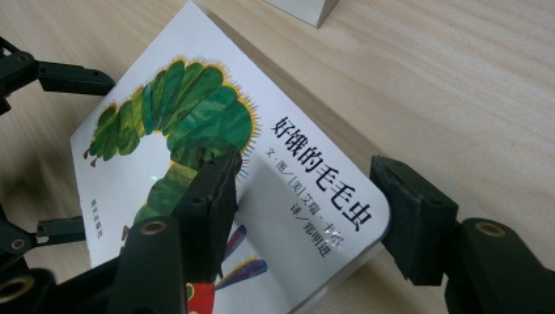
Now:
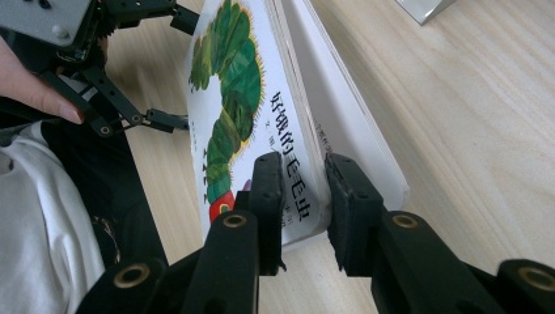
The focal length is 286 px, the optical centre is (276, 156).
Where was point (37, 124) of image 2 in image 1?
out of view
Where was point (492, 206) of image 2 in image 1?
hidden
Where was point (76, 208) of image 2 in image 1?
out of view
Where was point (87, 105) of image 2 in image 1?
moved
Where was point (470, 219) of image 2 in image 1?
hidden
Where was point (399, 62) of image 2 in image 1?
[306, 76]
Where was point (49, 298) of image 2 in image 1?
out of view
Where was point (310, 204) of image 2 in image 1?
moved
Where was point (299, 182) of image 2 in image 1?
moved
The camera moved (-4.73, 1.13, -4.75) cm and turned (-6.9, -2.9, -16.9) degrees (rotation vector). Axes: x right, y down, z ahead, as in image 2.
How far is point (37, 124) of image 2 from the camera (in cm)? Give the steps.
Same point in image 1: out of view, so can't triangulate
Estimated depth ≈ 37.3 cm
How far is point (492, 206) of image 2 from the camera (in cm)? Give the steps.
Same point in image 1: hidden, so can't triangulate
Estimated depth ≈ 16.7 cm
